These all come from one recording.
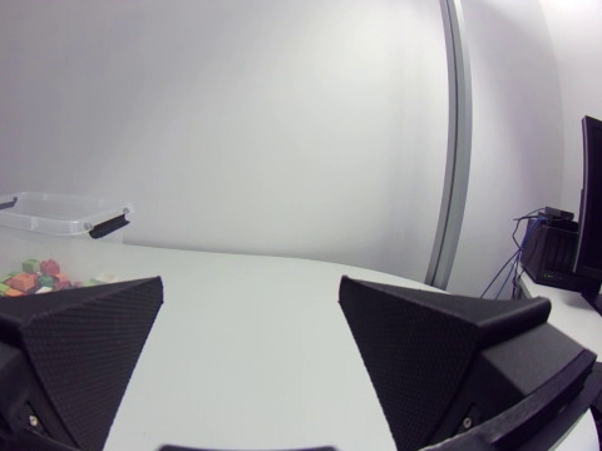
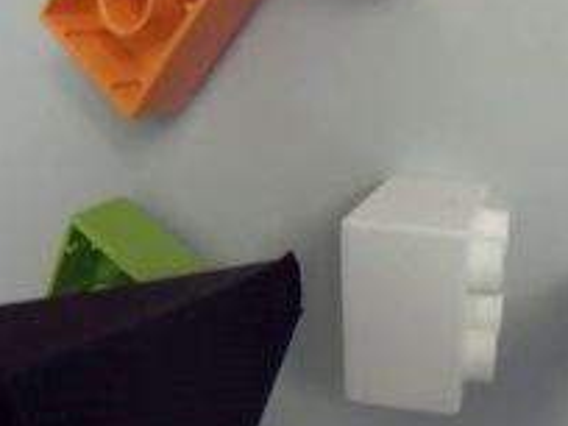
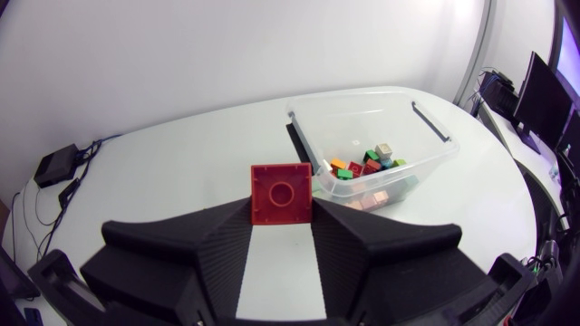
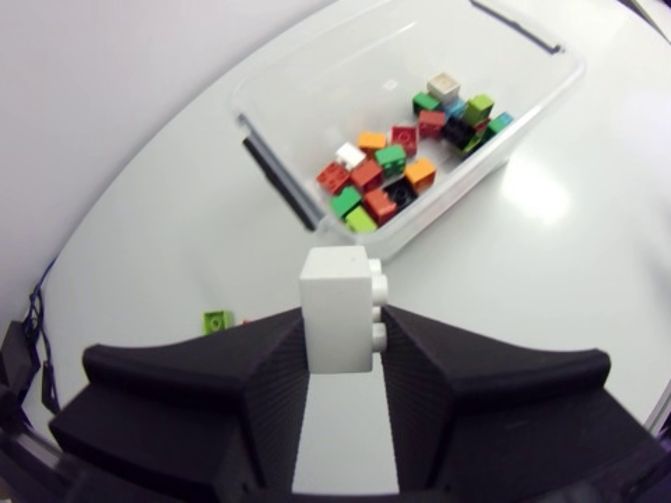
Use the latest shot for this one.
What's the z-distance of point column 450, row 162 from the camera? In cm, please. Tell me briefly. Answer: Somewhere near 36.0 centimeters.
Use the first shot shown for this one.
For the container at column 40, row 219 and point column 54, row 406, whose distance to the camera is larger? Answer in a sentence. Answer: The container at column 40, row 219 is farther.
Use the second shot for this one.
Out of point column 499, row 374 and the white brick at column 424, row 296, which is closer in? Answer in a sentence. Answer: The nearer one is the white brick at column 424, row 296.
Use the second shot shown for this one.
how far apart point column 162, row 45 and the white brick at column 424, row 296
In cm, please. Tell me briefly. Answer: Straight line: 6.8 centimeters.
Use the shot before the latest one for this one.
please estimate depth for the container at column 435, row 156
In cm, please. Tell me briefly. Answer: Roughly 24.2 centimeters.
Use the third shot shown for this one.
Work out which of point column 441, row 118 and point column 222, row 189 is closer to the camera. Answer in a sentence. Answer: Point column 222, row 189 is nearer the lens.
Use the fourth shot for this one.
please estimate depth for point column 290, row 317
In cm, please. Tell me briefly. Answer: About 8.9 centimeters.
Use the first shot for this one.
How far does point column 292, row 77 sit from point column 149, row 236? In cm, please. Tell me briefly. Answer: ~62.1 centimeters
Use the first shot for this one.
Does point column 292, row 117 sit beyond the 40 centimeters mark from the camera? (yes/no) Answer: yes
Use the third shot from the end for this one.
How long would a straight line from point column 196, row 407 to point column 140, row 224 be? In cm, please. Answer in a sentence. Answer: They're about 6.4 centimeters apart.
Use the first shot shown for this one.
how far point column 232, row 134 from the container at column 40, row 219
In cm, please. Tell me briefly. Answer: Around 57.4 centimeters, point to point.
